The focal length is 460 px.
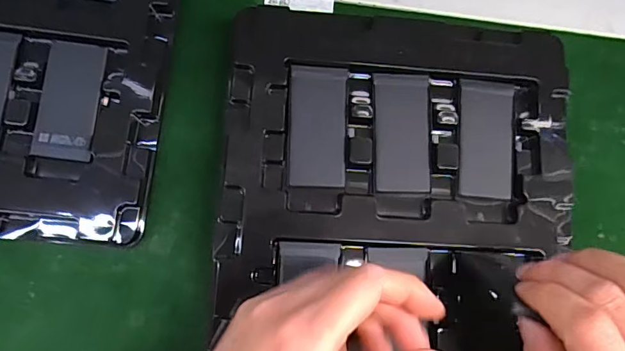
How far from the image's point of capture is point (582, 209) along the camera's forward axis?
1.078 ft

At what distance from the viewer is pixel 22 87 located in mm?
293

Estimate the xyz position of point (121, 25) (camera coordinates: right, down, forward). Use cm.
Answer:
(-12.6, -9.9, 30.4)

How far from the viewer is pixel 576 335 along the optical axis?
185 millimetres

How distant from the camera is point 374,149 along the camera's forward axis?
287mm

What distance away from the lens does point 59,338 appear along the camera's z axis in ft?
0.921

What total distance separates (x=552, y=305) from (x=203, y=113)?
0.778 feet

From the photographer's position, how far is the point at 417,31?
12.20 inches

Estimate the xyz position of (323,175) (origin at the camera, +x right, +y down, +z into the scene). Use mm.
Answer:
(7, 0, 283)

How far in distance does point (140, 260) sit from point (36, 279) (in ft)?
0.210

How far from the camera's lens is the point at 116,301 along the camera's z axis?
0.950 feet

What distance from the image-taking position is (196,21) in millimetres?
324

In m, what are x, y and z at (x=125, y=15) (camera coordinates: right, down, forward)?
(-0.124, -0.106, 0.304)

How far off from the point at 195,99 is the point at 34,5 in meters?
0.119

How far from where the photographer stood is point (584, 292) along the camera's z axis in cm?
19.9

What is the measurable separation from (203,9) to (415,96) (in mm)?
162

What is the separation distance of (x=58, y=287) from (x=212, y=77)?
169 mm
